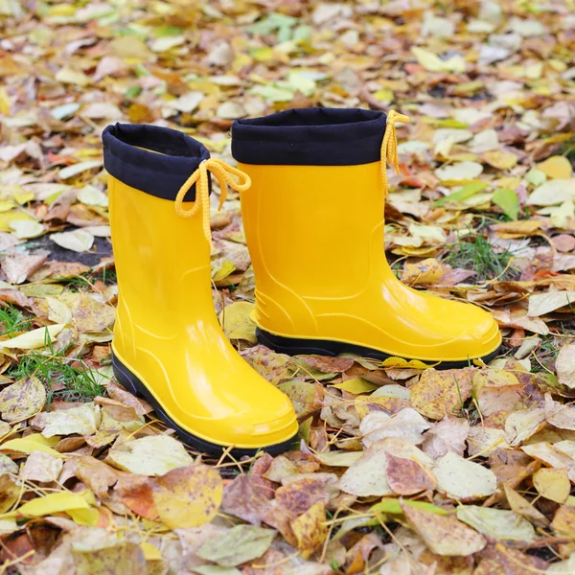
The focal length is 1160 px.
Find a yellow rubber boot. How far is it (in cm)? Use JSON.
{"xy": [180, 297], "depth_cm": 102.8}
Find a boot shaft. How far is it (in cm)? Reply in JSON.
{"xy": [156, 226], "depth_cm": 100.6}
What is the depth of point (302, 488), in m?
0.96
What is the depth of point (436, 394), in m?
1.08
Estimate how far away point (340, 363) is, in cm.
115.3
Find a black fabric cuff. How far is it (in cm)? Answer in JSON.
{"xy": [310, 137], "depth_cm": 107.8}
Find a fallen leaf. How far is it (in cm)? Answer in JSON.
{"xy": [149, 455], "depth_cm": 99.8}
